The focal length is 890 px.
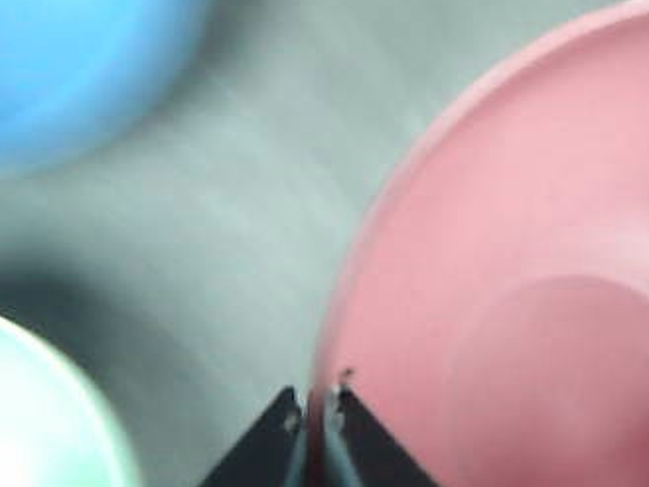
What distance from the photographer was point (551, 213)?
0.590ft

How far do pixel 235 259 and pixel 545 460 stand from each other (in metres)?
0.175

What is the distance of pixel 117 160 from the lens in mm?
330

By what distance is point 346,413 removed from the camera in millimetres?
120

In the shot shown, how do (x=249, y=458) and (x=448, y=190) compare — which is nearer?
(x=249, y=458)

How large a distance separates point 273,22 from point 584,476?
222 mm

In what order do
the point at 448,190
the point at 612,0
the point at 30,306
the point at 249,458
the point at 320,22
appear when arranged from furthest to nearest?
1. the point at 612,0
2. the point at 320,22
3. the point at 30,306
4. the point at 448,190
5. the point at 249,458

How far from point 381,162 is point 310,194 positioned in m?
0.031

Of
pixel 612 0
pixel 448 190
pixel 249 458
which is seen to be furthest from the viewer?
pixel 612 0

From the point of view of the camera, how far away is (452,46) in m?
0.360

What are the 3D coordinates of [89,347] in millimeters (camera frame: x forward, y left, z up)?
(323, 85, -38)

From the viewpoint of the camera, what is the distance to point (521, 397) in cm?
18.6

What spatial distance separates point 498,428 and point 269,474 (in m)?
0.094

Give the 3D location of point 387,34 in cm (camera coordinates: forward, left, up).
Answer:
(35.5, -2.5, 8.4)

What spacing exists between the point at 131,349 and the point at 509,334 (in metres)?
0.178

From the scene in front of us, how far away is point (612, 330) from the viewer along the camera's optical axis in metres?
0.190

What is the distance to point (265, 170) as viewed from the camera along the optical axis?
34.1 centimetres

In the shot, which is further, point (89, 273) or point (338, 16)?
point (338, 16)

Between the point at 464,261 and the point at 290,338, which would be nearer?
the point at 464,261

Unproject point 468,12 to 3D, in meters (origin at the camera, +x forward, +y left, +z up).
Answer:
(0.363, -0.059, 0.094)

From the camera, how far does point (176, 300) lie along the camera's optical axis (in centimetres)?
33.0

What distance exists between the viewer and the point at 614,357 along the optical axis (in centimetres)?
18.9

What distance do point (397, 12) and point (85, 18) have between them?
0.399 ft
